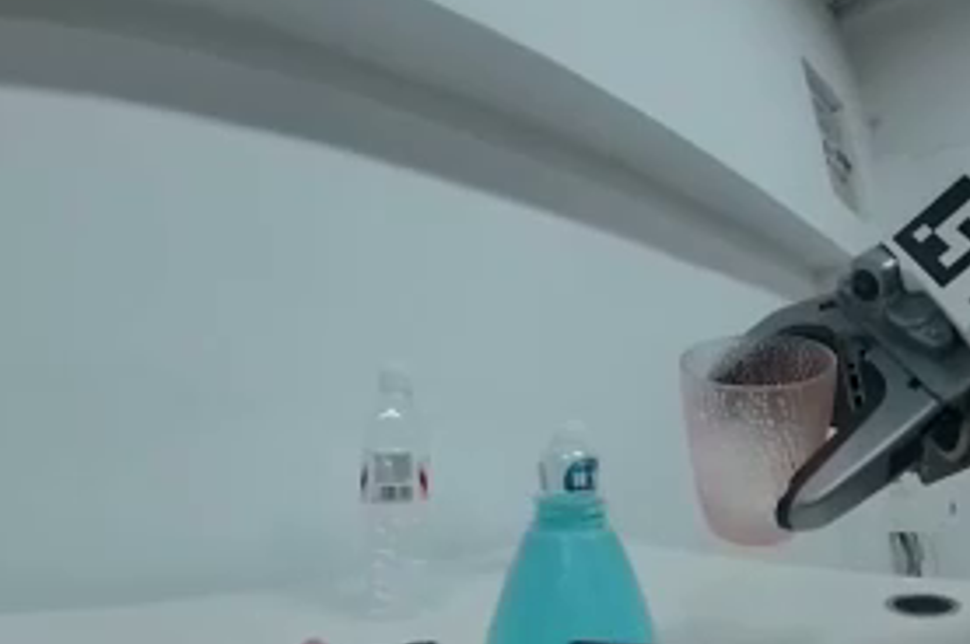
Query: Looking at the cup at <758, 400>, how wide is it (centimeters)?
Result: approx. 6.3 cm
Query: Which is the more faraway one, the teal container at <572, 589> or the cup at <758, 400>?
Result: the cup
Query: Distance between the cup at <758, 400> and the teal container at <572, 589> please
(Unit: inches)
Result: approx. 4.7 in
